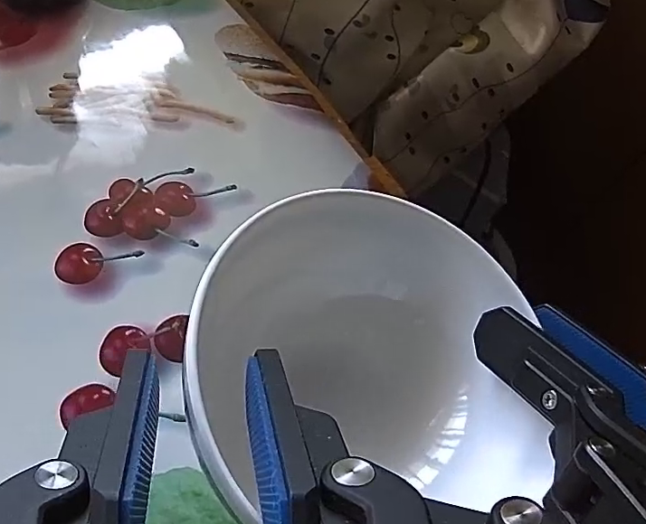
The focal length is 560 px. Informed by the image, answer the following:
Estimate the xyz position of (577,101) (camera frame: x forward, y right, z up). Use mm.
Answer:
(765, 401, 231)

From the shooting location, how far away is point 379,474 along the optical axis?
83 mm

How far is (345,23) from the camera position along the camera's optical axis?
0.43m

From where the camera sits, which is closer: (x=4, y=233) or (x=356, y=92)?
(x=4, y=233)

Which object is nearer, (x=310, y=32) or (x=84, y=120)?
(x=84, y=120)

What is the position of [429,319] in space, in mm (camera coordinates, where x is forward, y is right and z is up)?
(172, 34, -18)

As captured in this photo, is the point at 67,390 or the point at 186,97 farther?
the point at 186,97

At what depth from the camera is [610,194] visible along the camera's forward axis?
0.78 metres

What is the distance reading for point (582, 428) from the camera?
4.69 inches

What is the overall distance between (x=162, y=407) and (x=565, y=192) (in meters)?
0.81

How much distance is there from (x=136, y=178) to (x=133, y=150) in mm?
17

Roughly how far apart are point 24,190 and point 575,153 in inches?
31.58

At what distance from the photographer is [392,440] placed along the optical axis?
0.17 m

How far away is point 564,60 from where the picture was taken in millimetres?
452

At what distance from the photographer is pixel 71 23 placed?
268mm

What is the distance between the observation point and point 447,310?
0.17 meters

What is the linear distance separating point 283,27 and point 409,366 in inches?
14.09

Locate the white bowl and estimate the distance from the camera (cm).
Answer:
[363,343], 16.9 cm
